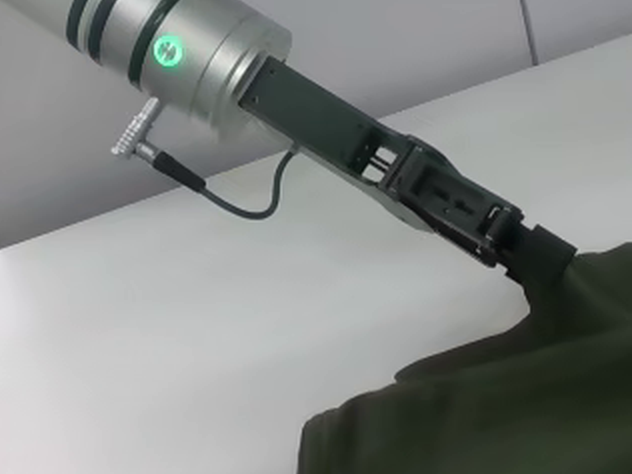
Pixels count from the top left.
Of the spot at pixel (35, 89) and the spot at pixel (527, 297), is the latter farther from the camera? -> No.
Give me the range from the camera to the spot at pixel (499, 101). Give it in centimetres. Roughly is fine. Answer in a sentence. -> The depth is 78 cm.
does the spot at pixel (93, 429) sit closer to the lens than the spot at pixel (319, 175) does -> Yes.
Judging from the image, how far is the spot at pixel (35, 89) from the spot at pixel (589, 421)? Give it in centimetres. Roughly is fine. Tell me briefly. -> Close to 45 cm.
